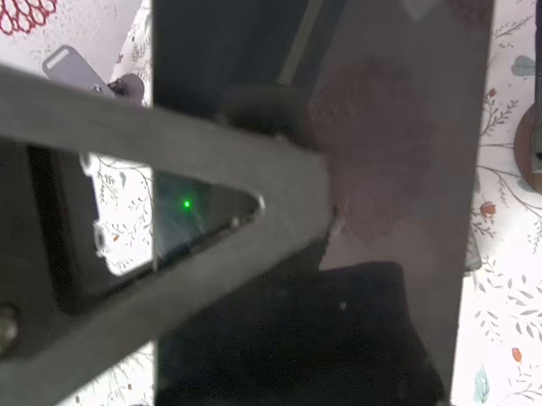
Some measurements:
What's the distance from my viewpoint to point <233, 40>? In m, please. 0.084 meters
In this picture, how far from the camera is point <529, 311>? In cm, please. 27.7 centimeters
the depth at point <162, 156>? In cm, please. 7.4 centimeters
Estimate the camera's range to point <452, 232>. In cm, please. 8.8 centimeters
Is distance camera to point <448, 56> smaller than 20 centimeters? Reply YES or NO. YES
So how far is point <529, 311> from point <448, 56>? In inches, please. 10.4 inches
